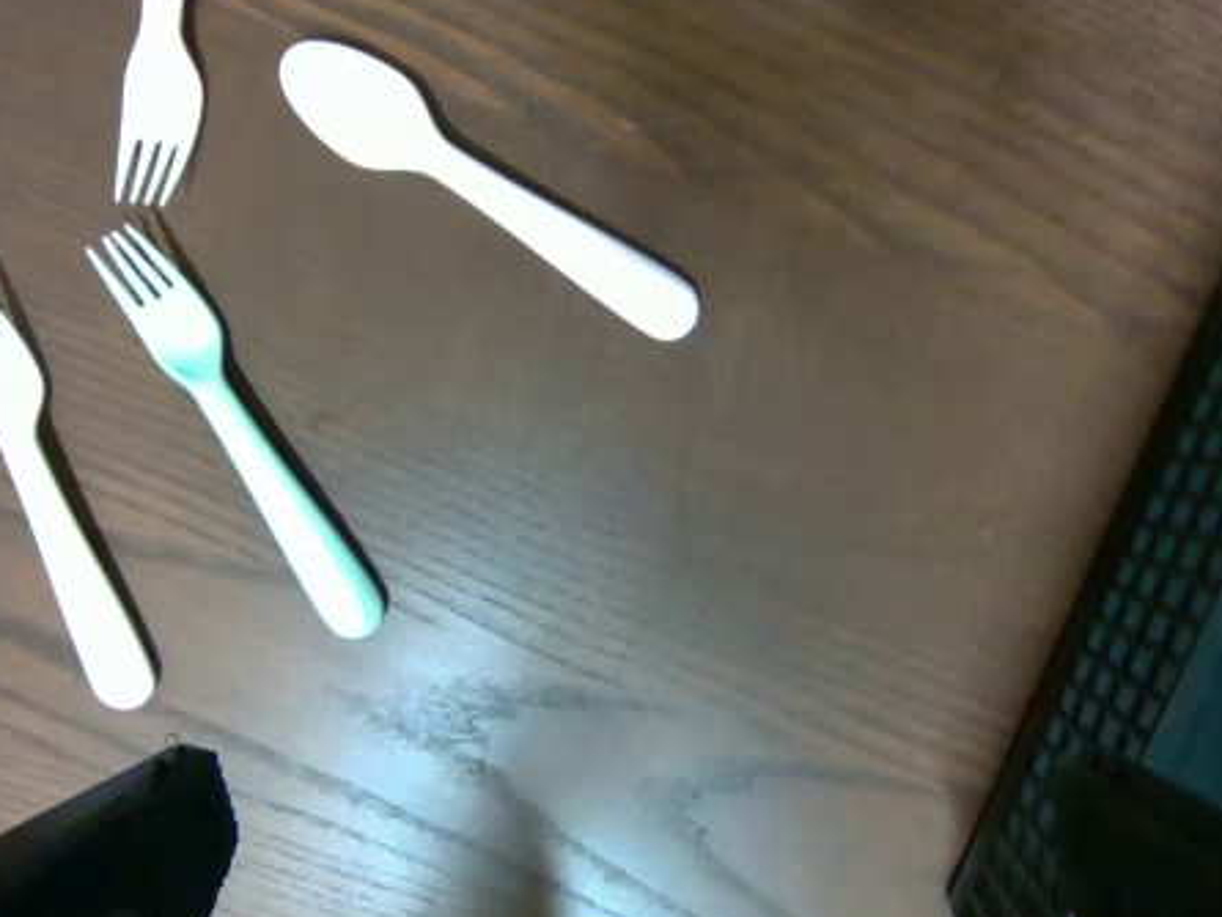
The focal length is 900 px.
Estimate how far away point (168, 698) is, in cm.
33.0
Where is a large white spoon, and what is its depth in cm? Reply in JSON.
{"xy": [355, 97], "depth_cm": 30.0}
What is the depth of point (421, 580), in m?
0.325
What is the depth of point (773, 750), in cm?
33.5
